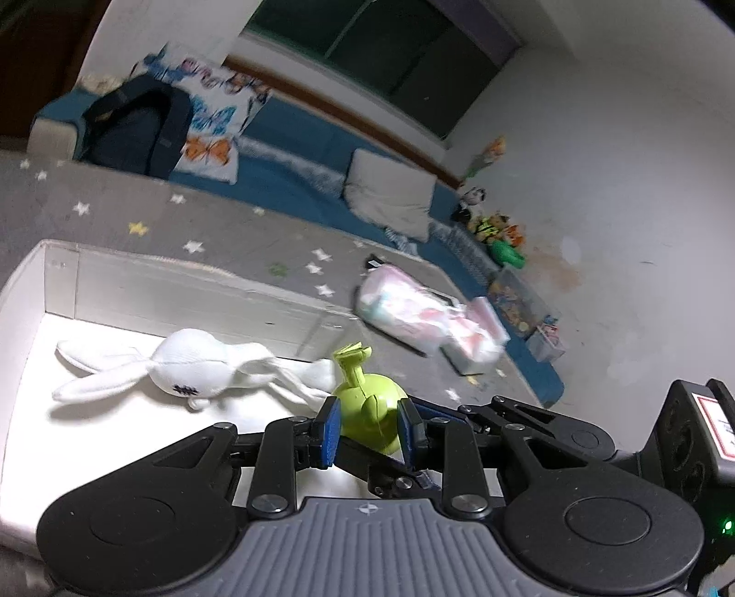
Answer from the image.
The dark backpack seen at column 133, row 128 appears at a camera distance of 0.80 meters.
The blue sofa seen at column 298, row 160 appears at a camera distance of 1.72 meters.
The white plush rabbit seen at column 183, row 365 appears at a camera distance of 0.20 meters.
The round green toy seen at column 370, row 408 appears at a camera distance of 0.16 meters.
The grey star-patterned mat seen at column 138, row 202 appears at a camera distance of 0.35 meters.
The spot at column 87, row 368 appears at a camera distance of 0.15 meters.
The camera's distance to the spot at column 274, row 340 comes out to 0.30 meters.
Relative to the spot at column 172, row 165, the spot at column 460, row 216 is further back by 1.45 meters.
